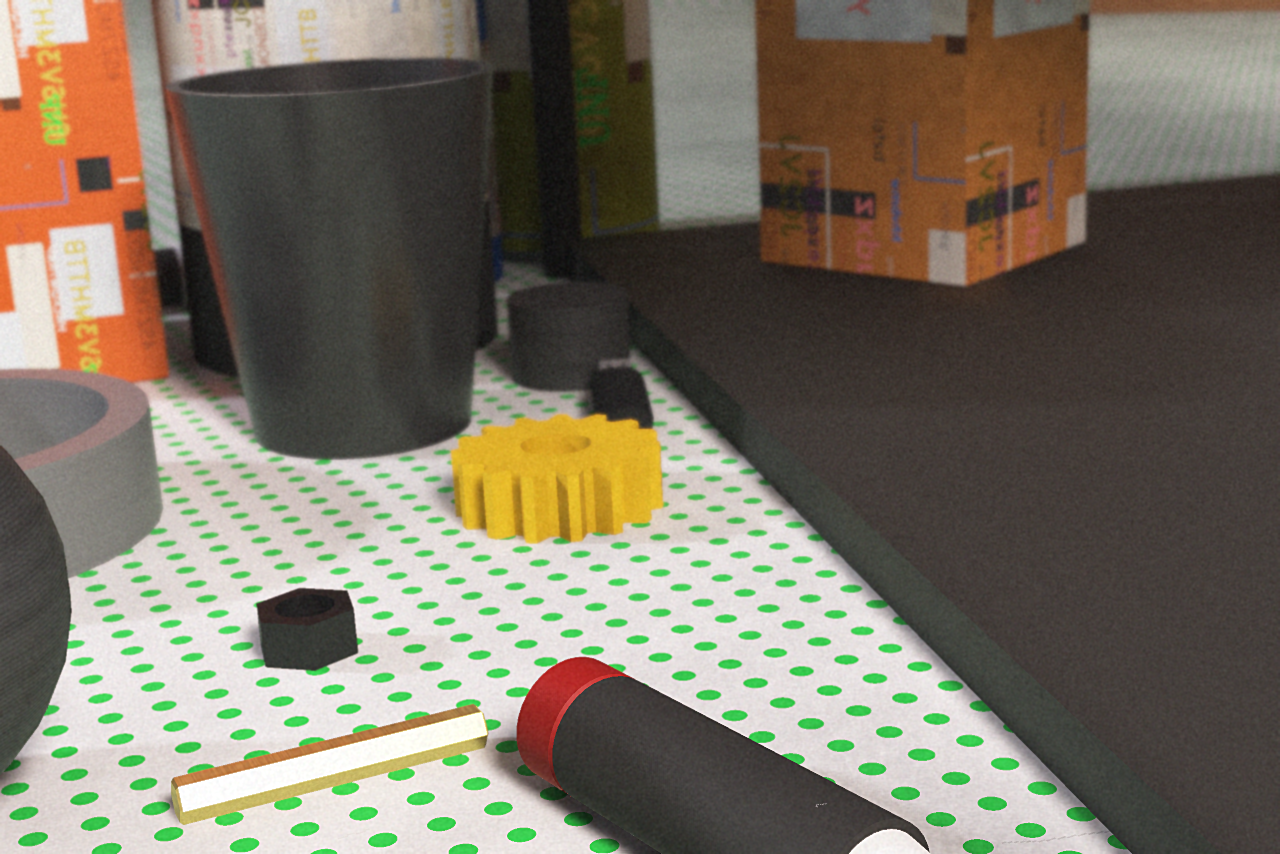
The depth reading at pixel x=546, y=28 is 23 inches.
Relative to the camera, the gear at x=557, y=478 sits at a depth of 14 inches.
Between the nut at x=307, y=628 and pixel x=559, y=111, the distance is 12 inches.
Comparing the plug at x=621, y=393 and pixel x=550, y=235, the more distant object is pixel x=550, y=235.
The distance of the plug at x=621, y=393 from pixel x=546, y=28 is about 7 inches.
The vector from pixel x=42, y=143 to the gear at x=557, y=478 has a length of 8 inches.
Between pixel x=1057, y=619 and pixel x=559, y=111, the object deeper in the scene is pixel x=559, y=111.
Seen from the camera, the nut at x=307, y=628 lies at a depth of 12 inches.
